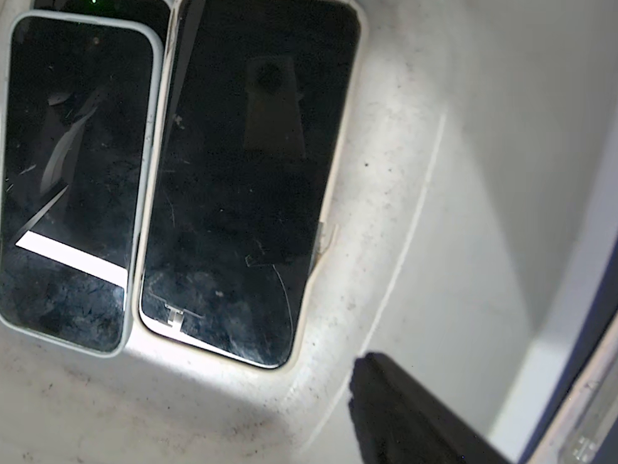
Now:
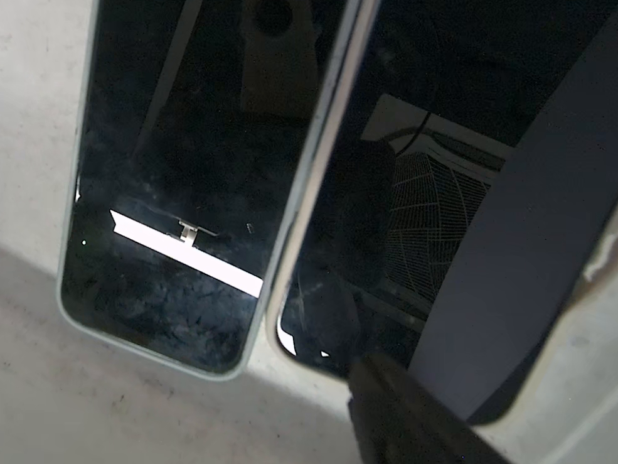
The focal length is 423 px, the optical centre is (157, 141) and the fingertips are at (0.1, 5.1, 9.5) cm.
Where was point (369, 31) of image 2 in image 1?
[165, 105]
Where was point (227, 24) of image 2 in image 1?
[85, 104]
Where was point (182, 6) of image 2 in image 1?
[58, 95]
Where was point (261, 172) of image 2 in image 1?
[116, 199]
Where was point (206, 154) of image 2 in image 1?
[81, 190]
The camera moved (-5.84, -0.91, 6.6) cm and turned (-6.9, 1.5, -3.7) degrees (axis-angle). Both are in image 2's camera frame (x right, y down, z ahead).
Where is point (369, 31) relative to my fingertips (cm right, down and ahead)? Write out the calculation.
In image 1: (165, 105)
Lens distortion: small
Corrected for the turn = (165, 105) rotated by (6.9, -1.5, 3.7) degrees = (158, 53)
Parallax in x = 158 − 369 = -211 px
Pixels from centre = 158 − 157 = 1 px
Depth = (focal length × move right − pixels from centre × move ahead) ÷ parallax = (423 × (-5.84) − 1 × 6.6) ÷ (-211) = (-2470.32 − 6.6) ÷ (-211) = -2476.92 ÷ (-211) = 11.7 cm
Right of the camera ≈ 5.8 cm
Down from the camera ≈ -2.9 cm
From the fingertips = (right, down, depth) − fingertips = (5.8, -2.9, 11.7) − (0.1, 5.1, 9.5) = (5.7, -8.0, 2.2) cm
Is that point where the fingertips would close? no
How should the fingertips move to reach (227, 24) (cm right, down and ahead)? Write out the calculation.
In image 1: (85, 104)
Lens distortion: small
Corrected for the turn = (85, 104) rotated by (6.9, -1.5, 3.7) degrees = (76, 47)
Parallax in x = 76 − 227 = -151 px
Pixels from centre = 76 − 157 = -81 px
Depth = (focal length × move right − pixels from centre × move ahead) ÷ parallax = (423 × (-5.84) − (-81) × 6.6) ÷ (-151) = (-2470.32 − (-534.6)) ÷ (-151) = -1935.72 ÷ (-151) = 12.8 cm
Right of the camera ≈ 2.1 cm
Down from the camera ≈ -3.3 cm
From the fingertips = (right, down, depth) − fingertips = (2.1, -3.3, 12.8) − (0.1, 5.1, 9.5) = (2.0, -8.4, 3.3) cm
Is that point where the fingertips would close? no
